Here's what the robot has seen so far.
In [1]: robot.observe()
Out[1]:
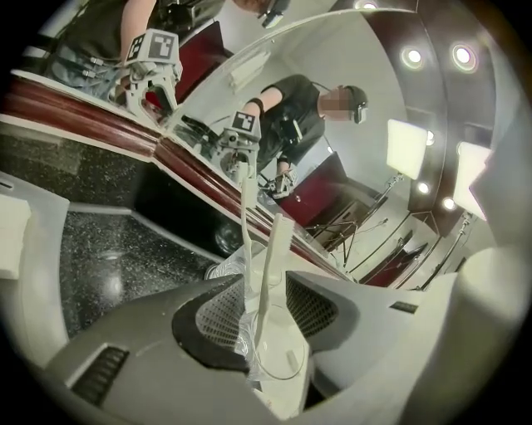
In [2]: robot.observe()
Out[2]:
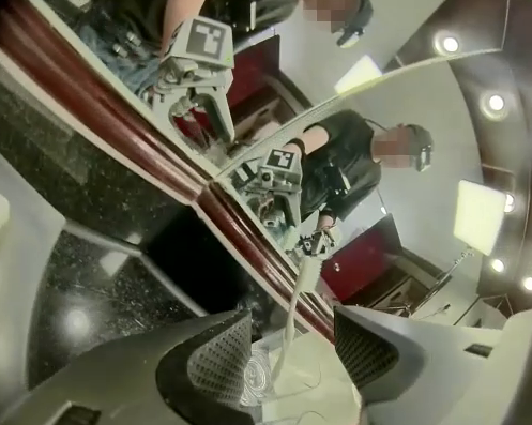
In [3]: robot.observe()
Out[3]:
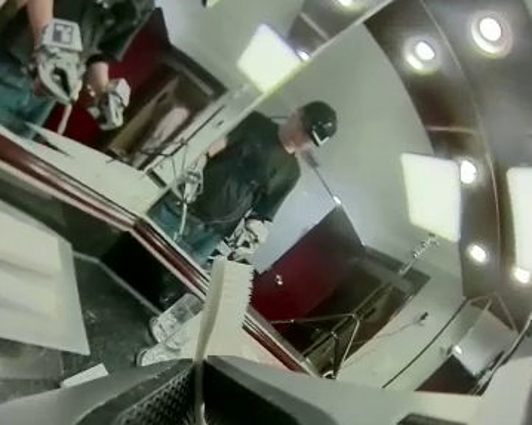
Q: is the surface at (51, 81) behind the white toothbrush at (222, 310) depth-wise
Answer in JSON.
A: {"result": true}
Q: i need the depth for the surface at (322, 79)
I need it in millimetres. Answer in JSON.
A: {"result_mm": 1513}
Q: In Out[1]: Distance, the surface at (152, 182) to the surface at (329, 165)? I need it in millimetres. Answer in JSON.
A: {"result_mm": 1969}
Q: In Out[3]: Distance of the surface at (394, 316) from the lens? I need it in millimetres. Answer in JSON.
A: {"result_mm": 1643}
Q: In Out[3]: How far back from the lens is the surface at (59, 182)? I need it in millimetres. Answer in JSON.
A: {"result_mm": 223}
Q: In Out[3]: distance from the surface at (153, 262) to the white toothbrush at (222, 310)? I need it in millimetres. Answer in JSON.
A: {"result_mm": 347}
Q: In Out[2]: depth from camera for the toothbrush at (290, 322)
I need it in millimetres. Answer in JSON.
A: {"result_mm": 134}
